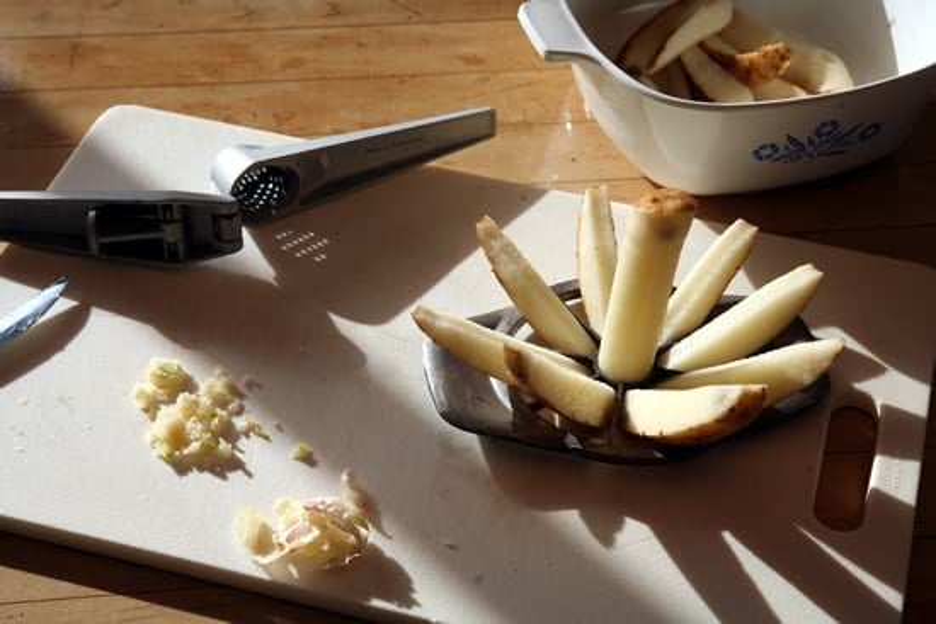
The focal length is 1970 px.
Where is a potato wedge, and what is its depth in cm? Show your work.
Location: (644, 283)
Edge pixels: (616, 381), (669, 189)
Apparent size = √((669 - 616)² + (381 - 189)²) = 199 px
Actual size ≈ 8.8 cm
Depth = focal length · actual size / apparent size = 1970 · 8.8 / 199 = 87.1 cm
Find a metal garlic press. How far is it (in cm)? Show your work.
Location: (337, 162)
Edge pixels: (218, 189), (494, 121)
Apparent size = √((494 - 218)² + (189 - 121)²) = 284 px
Actual size ≈ 14.8 cm
Depth = focal length · actual size / apparent size = 1970 · 14.8 / 284 = 102.7 cm
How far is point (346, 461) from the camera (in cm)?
90.9
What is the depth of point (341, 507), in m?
0.877
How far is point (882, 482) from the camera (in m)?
0.910
